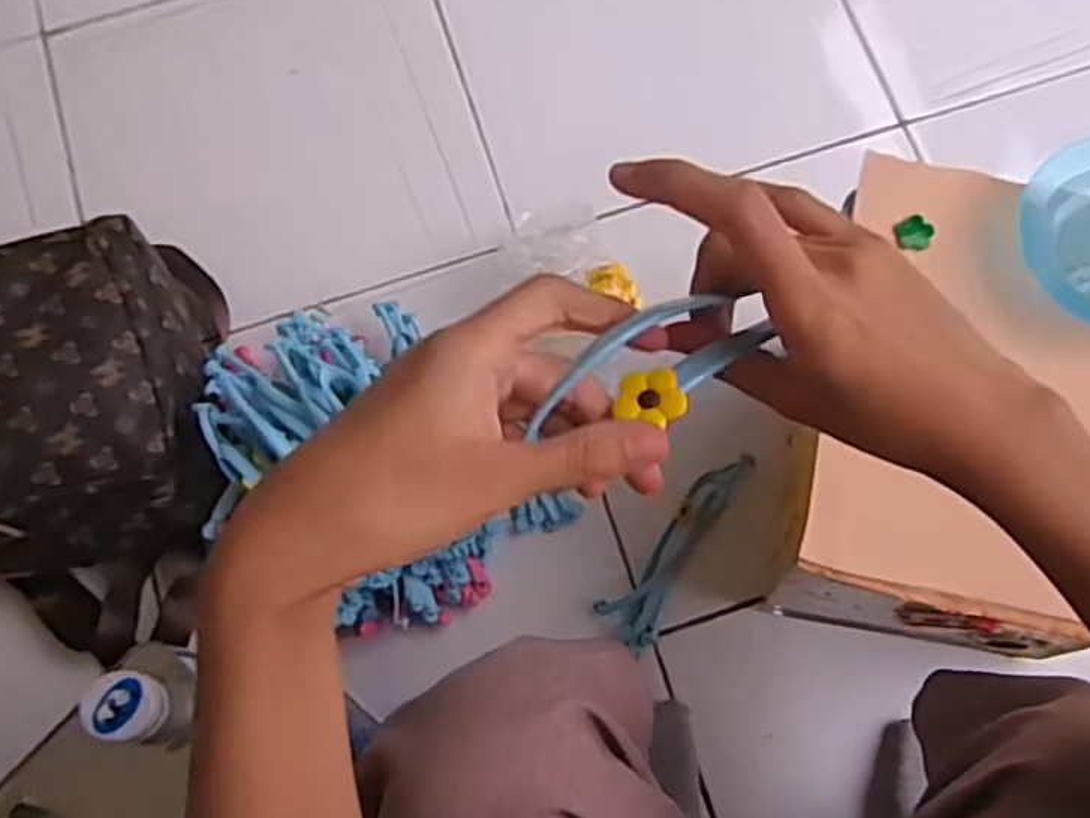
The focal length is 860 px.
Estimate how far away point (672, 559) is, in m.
0.734
